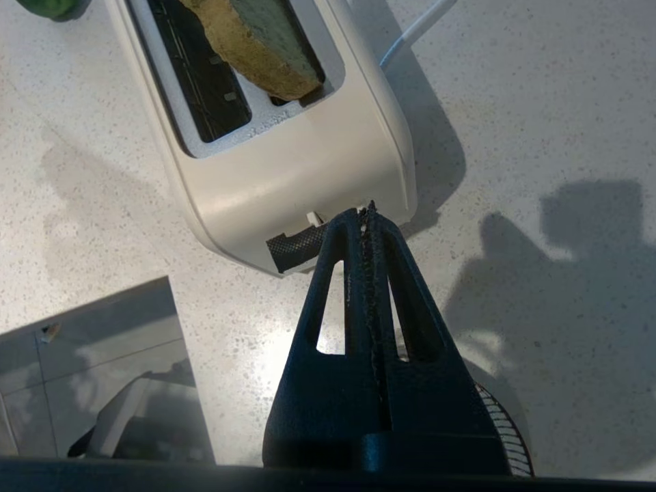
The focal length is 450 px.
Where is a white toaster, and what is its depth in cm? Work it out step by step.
Location: (276, 162)
Edge pixels: (160, 150), (381, 71)
Size in pixels = √((381 − 160)² + (150 − 71)²) = 235 px
Real size ≈ 11.9 cm
Distance = focal length × real size ÷ size in pixels = 450 × 11.9 ÷ 235 = 22.8 cm
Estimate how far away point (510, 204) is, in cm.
34.8
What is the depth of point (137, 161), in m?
0.423
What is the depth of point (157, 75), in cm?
24.2
